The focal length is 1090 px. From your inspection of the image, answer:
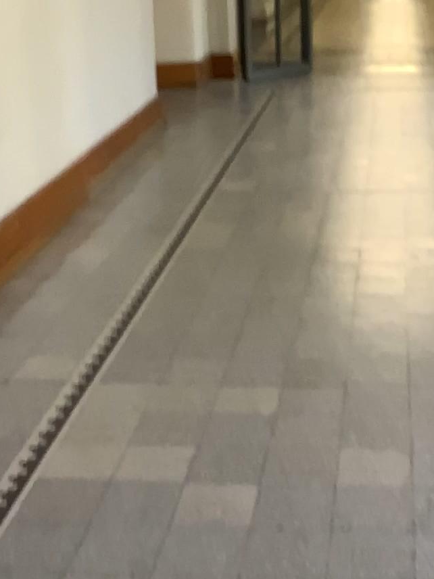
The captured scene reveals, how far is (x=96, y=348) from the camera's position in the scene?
154 inches

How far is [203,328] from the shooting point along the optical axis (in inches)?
159

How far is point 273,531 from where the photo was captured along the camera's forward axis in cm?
275

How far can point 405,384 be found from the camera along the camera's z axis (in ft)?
11.4

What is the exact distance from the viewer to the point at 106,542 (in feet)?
9.06

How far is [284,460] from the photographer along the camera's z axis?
121 inches

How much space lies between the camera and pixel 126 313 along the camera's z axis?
4.22m
